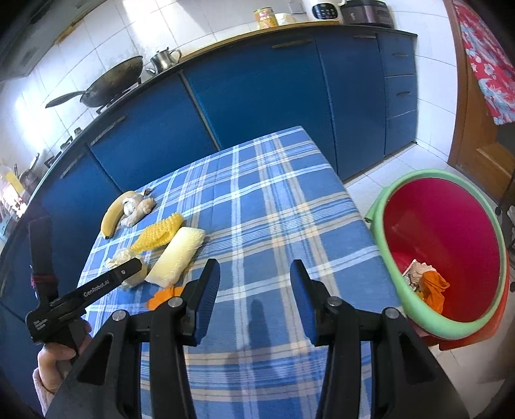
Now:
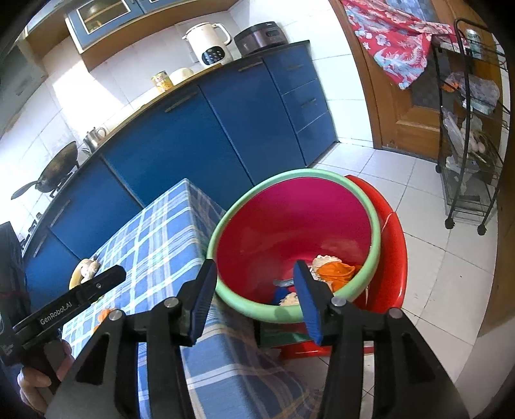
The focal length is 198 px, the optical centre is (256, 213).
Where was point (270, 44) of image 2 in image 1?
[378, 23]
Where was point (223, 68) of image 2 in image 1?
[340, 27]
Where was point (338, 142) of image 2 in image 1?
[415, 143]
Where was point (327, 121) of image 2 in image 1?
[413, 118]
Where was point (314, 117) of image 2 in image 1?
[405, 110]
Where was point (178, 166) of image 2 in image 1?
[268, 113]
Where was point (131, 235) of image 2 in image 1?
[218, 175]
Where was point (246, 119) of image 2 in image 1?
[349, 87]
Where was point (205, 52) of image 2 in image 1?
[316, 6]
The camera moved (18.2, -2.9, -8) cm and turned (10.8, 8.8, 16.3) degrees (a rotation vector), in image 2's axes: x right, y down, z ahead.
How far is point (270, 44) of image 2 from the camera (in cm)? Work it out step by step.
Same point in image 1: (378, 23)
Lens distortion: too large to triangulate
Depth: about 86.0 cm
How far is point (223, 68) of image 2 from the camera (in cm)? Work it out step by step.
Same point in image 1: (340, 27)
Lens distortion: too large to triangulate
Depth: about 68.1 cm
